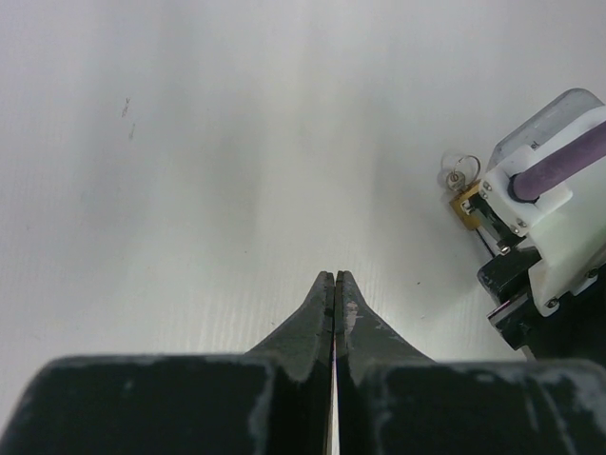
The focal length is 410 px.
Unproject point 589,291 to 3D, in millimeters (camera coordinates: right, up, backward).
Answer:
(119, -27, -159)

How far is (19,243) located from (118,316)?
0.08 meters

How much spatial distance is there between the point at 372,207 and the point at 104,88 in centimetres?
19.4

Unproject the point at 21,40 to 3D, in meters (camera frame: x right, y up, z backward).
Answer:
(-0.177, 0.118, -0.276)

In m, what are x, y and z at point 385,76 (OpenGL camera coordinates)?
(0.060, 0.109, -0.292)

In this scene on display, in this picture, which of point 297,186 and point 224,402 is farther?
point 297,186

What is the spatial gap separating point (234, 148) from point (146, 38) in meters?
0.09

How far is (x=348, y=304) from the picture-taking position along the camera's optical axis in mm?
111

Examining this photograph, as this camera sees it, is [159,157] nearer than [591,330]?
No

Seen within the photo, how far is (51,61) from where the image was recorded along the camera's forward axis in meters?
0.28

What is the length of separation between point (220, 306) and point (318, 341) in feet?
0.67

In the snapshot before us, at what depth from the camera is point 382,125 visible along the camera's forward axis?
0.955ft

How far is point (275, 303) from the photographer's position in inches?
11.18

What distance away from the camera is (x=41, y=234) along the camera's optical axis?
27.5cm

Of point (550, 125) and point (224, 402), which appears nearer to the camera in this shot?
point (224, 402)

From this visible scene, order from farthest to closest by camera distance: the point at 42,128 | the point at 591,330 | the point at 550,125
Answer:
1. the point at 42,128
2. the point at 591,330
3. the point at 550,125

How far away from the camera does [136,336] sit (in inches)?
10.94

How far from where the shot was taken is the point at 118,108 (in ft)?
0.92

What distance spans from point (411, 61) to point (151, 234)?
21.8cm

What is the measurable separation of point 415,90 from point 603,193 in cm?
19.3

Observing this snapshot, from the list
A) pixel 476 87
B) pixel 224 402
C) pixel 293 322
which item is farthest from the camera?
pixel 476 87

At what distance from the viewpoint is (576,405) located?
0.03 m

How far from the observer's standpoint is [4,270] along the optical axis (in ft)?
0.90
